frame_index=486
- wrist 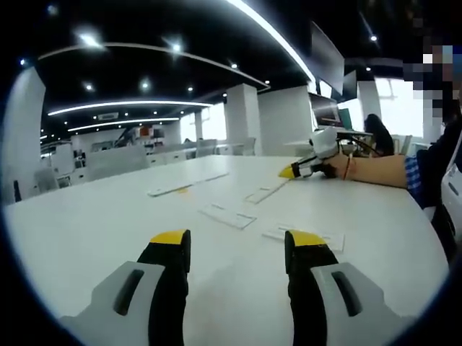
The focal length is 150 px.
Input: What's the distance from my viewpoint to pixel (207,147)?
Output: 8.6 feet
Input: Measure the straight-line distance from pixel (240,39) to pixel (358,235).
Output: 10.9 feet
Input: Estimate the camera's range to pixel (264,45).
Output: 7.8 feet
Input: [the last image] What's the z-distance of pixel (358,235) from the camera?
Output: 0.5 feet
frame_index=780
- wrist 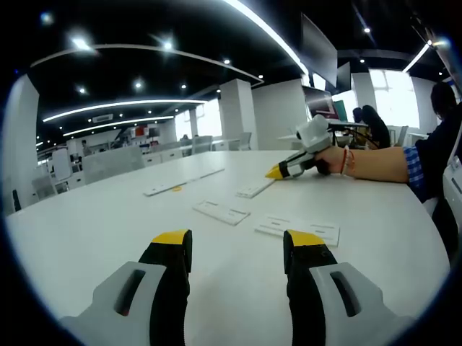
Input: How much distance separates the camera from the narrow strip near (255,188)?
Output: 1.2 feet
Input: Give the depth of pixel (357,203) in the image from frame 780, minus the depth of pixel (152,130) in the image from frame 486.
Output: -16.3 feet
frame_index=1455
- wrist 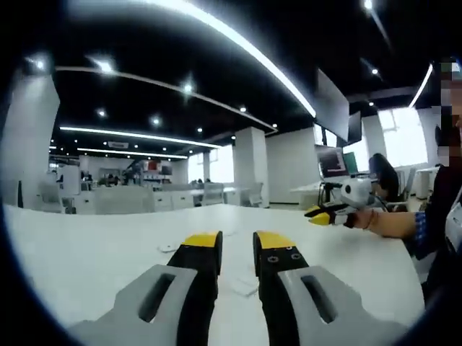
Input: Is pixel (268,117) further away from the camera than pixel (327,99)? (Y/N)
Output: Y
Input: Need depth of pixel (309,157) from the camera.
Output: 14.3 feet
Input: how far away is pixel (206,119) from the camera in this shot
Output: 13.9 feet
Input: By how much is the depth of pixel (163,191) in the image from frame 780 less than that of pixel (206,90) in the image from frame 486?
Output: 13.2 feet
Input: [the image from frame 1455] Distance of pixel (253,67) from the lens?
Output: 7.6 feet
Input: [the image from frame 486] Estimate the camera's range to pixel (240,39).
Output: 7.1 feet
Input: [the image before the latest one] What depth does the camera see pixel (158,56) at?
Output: 7.6 feet
